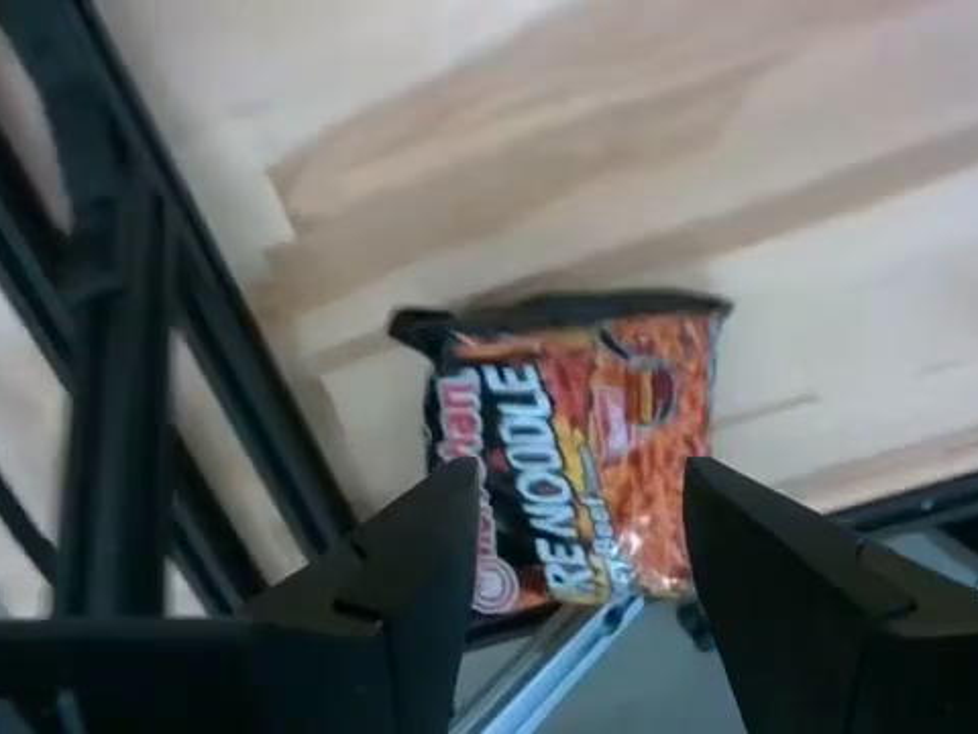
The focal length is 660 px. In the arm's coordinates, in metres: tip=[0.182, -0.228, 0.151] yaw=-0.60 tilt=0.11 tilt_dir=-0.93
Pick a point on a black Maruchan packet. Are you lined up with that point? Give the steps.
Black Maruchan packet: at (569, 384)
Where the gripper would land: (504, 268)
Offset right in the picture ≈ 0.018 m
Offset up in the picture ≈ -0.030 m
Picture right, in the arm's axes = (cos(yaw), sin(yaw)) = (cos(-0.60), sin(-0.60)) = (0.825, -0.565)
Picture up, in the arm's axes = (-sin(yaw), cos(yaw)) = (0.565, 0.825)
Move = offset right × picture right + offset up × picture up = 0.018 × (0.825, -0.565) + (-0.030) × (0.565, 0.825) = (-0.002, -0.035) m
New position = tip + move = (0.182, -0.228) + (-0.002, -0.035) = (0.180, -0.263) m
Distance to move = √((-0.002)² + (-0.035)²) = 0.035 m
Lined up (within 0.02 m)? 0.035 ≥ 0.02, so no
